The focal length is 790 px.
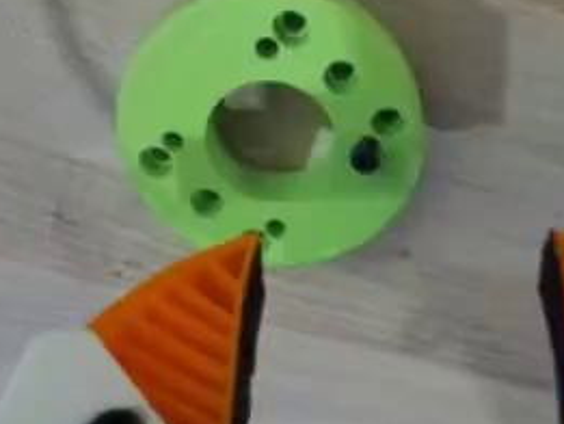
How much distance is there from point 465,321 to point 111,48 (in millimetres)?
151

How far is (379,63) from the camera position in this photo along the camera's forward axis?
219 millimetres

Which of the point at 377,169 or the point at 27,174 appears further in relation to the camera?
the point at 27,174

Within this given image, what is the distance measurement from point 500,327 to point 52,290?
15.9 cm

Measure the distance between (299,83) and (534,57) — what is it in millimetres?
73

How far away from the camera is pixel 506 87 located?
0.238 m

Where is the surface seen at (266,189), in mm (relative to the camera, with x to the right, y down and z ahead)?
(-4, -7, 246)

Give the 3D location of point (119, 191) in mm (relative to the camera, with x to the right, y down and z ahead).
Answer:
(-52, -7, 267)

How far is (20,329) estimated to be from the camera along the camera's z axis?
29.9cm

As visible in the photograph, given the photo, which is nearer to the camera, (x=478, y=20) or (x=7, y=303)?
(x=478, y=20)

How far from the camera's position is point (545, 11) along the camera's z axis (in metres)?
0.226

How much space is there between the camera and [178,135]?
0.239 metres

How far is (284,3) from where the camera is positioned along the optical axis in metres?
0.212

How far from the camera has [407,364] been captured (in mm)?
293

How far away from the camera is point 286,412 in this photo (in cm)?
30.9

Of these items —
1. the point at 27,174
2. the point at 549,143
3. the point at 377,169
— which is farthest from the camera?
the point at 27,174

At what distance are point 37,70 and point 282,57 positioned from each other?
0.079m
